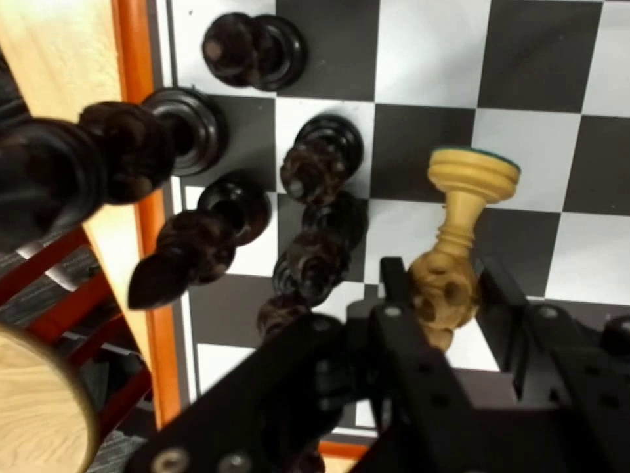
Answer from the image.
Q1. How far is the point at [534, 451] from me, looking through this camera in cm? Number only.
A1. 8.0

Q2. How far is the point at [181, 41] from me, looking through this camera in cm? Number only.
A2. 19.4

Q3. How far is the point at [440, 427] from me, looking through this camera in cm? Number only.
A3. 7.6

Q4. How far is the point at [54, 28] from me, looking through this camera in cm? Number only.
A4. 22.0

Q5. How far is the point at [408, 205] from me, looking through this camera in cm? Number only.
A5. 19.8

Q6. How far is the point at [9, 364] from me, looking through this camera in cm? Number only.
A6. 68.6

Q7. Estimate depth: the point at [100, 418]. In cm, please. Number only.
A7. 73.7

